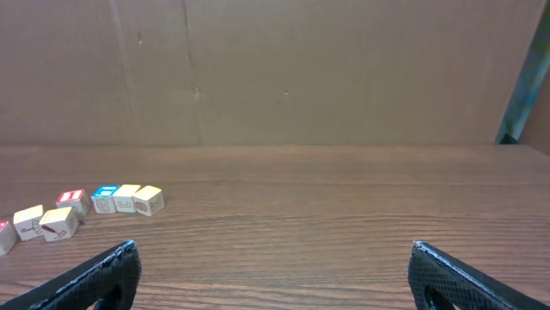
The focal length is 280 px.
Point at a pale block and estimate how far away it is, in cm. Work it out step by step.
Position in the image: (58, 222)
Edge pixels: (56, 209), (62, 239)
Span in the image = √((62 − 56)² + (239 − 209)²) = 31 px
True span ≈ 4.0 cm
Distance = focal length × true span / span in the image = 280 × 4.0 / 31 = 36.1 cm
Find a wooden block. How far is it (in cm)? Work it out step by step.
Position in the image: (27, 218)
Edge pixels: (26, 209), (35, 236)
Span in the image = √((35 − 26)² + (236 − 209)²) = 28 px
True span ≈ 3.8 cm
Distance = focal length × true span / span in the image = 280 × 3.8 / 28 = 38.0 cm
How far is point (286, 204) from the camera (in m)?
0.428
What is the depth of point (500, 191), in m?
0.448
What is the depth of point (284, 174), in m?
0.511
